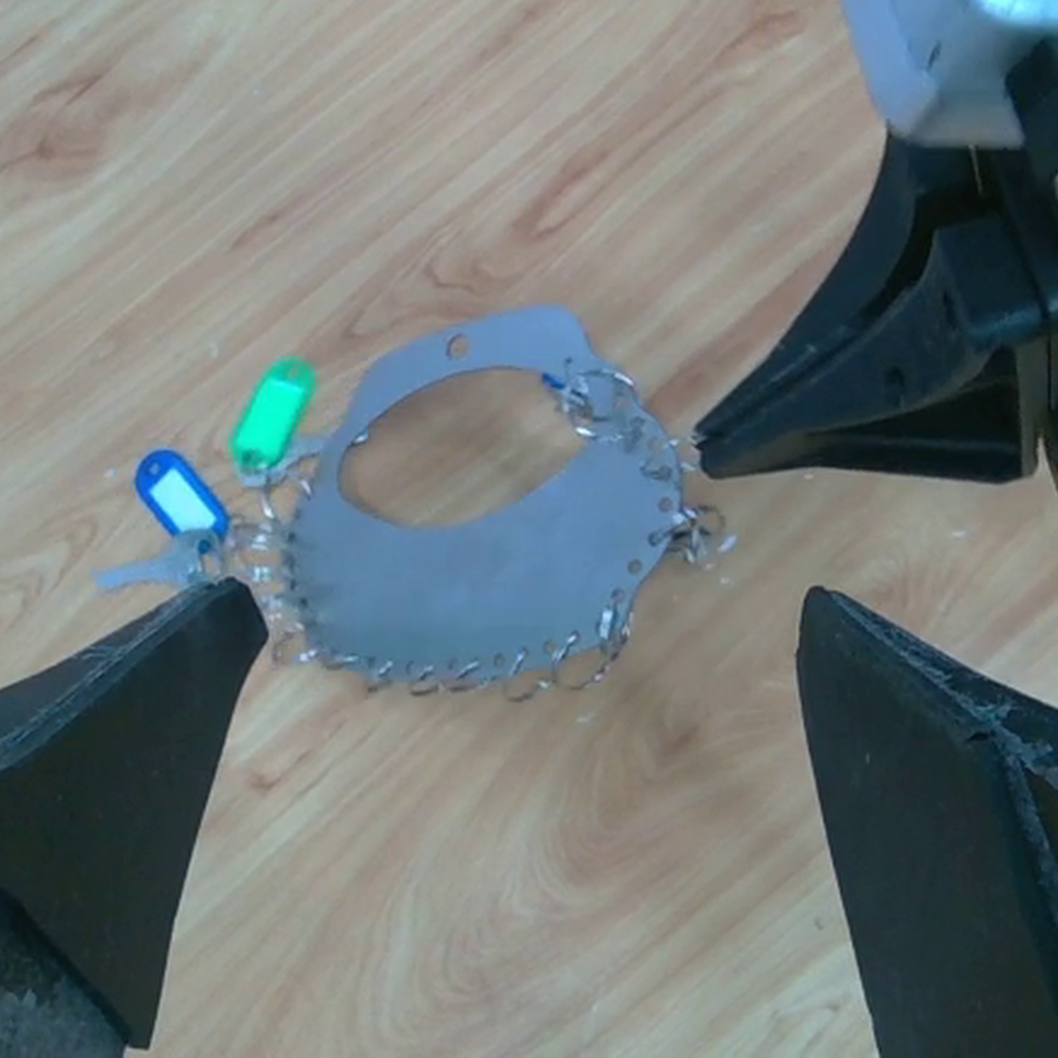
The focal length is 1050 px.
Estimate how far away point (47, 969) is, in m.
0.090
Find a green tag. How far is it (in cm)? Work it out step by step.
Pixel: (269, 412)
Edge pixels: (242, 477), (302, 358)
Size in the image = sqrt((302 - 242)^2 + (477 - 358)^2) = 133 px
Actual size: about 5.2 cm
Depth = focal length * actual size / size in the image = 1050 * 5.2 / 133 = 41.1 cm
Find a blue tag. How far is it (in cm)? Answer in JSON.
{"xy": [175, 492], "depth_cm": 40.0}
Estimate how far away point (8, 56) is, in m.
0.491
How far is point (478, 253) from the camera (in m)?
0.423
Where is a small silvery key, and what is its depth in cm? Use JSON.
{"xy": [136, 575], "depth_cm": 40.1}
